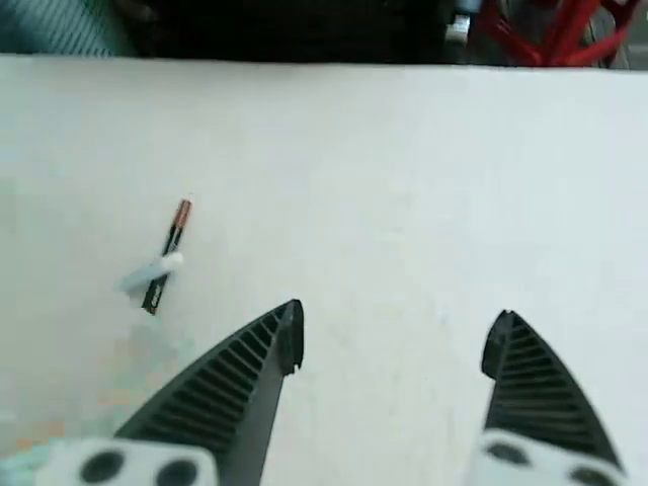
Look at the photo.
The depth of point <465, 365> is 0.312 meters.
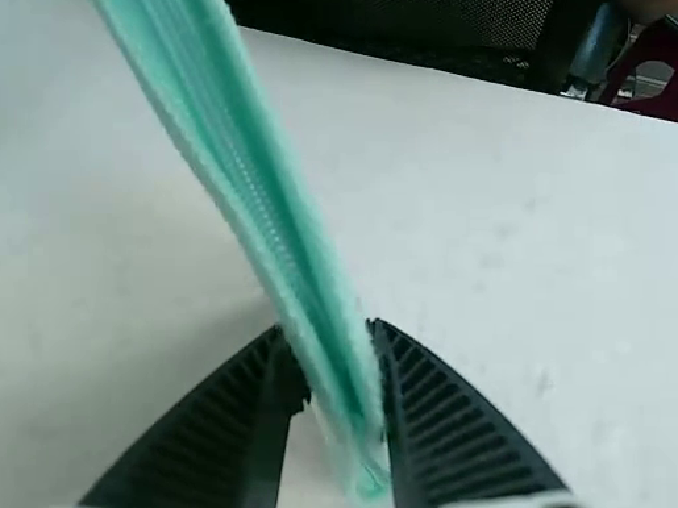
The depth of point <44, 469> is 0.250 meters.
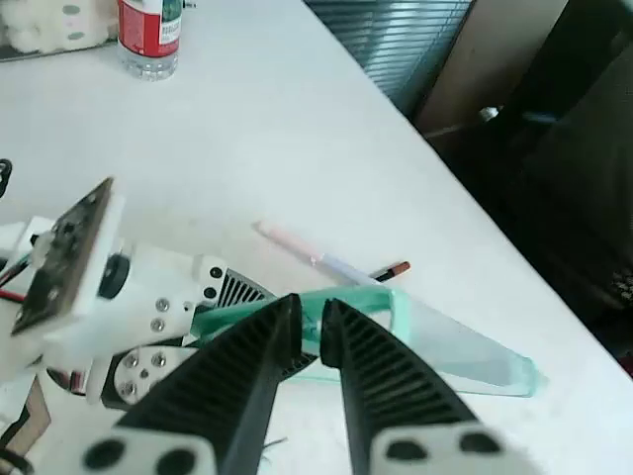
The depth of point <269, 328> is 0.117 meters.
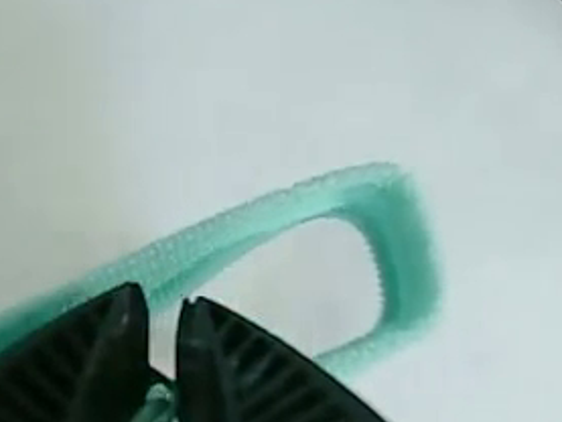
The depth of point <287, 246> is 0.375 meters.
